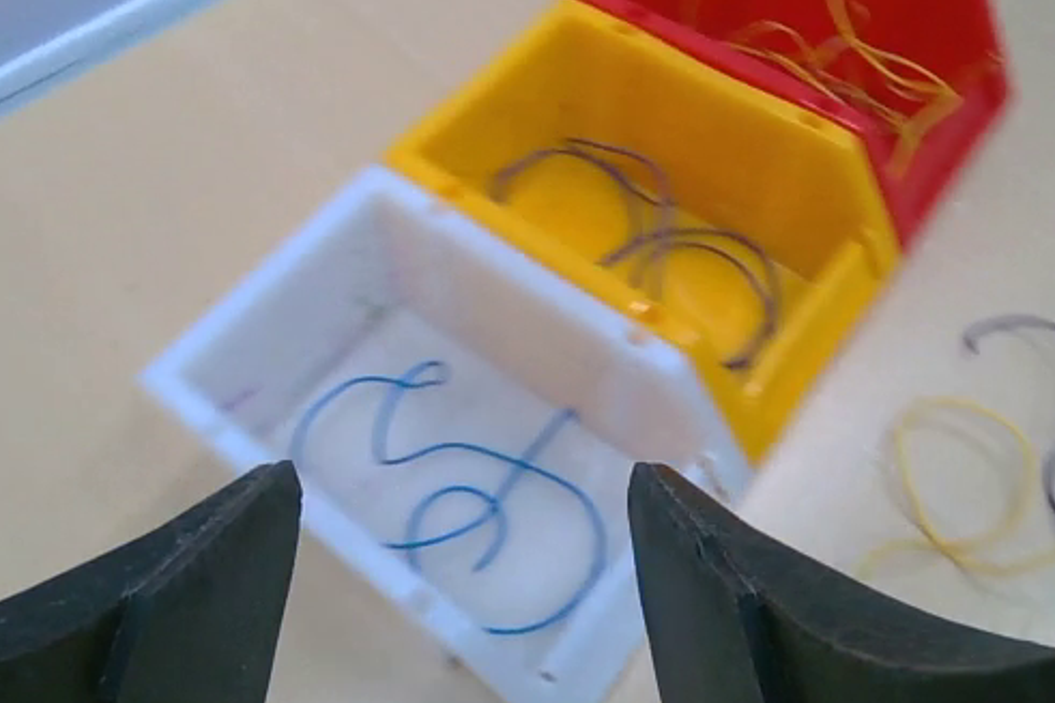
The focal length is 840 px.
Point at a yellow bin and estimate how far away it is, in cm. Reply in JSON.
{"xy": [759, 168], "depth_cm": 34.6}
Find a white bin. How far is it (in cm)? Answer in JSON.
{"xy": [396, 289], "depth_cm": 36.5}
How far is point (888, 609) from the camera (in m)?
0.083
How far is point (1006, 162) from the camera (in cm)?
41.4
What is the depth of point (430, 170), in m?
0.313
